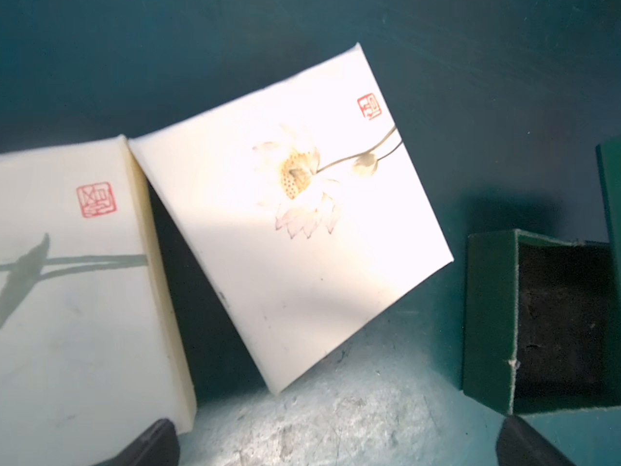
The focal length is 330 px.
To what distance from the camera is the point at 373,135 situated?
4.86 inches

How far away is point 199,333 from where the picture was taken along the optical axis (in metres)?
0.14

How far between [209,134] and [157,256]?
0.138 ft

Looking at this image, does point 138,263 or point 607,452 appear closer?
point 138,263

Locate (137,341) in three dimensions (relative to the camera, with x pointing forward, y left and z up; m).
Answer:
(0.102, 0.051, -0.030)

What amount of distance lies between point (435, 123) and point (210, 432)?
17.3 cm

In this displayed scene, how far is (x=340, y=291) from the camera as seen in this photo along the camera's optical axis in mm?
118

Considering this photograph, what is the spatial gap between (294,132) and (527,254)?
5.35 inches

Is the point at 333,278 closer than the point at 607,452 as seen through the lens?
Yes

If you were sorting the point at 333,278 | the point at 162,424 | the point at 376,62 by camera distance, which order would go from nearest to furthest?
the point at 162,424 → the point at 333,278 → the point at 376,62

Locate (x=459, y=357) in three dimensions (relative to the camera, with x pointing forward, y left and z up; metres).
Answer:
(0.168, -0.080, -0.063)

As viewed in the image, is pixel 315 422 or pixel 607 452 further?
pixel 607 452

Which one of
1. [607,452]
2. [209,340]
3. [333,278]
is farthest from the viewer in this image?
[607,452]

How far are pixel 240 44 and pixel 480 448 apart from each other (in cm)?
22.5

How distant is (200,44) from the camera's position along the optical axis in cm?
14.5

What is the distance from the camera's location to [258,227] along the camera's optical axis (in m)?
0.11

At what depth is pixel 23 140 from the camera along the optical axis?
0.424ft

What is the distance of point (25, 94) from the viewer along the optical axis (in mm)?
130

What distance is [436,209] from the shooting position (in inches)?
6.63

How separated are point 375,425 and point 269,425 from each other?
5.1 centimetres

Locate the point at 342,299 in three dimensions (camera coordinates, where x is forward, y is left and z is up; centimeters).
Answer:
(11.8, -1.2, -2.3)

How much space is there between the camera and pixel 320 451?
0.485 feet

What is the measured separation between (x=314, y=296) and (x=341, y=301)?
10mm
